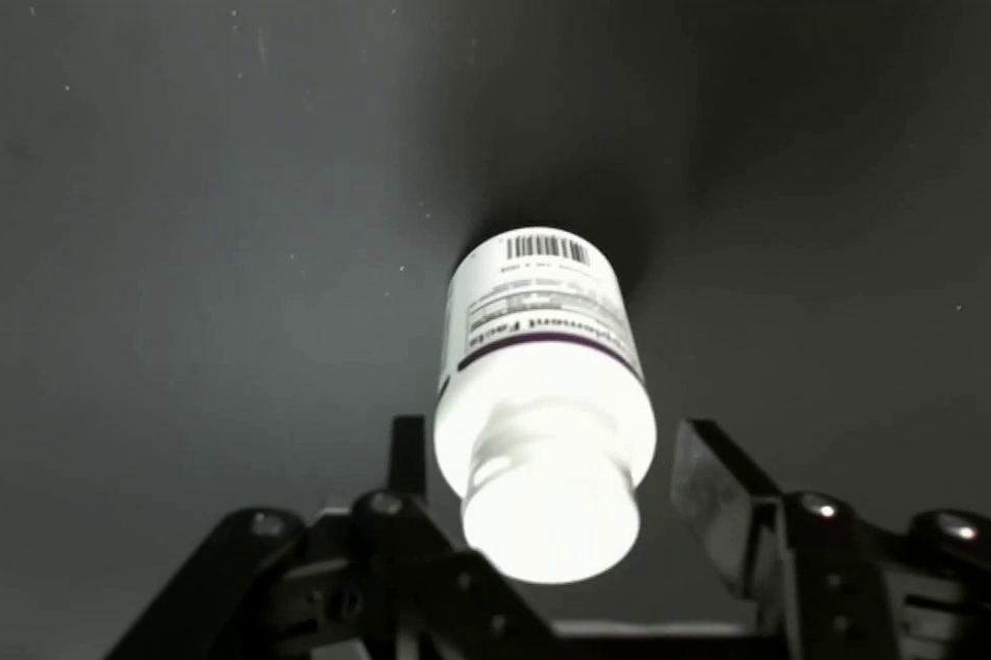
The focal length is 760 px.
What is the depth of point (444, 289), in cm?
25.1
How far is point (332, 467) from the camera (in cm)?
28.8
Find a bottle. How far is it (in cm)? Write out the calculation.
Position in the image: (542, 413)
Edges: (439, 394), (653, 416)
Apparent size = √((653 − 439)² + (416 − 394)²) = 215 px
Real size ≈ 5.1 cm
Distance = focal length × real size / apparent size = 760 × 5.1 / 215 = 18.0 cm
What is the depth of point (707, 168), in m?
0.227
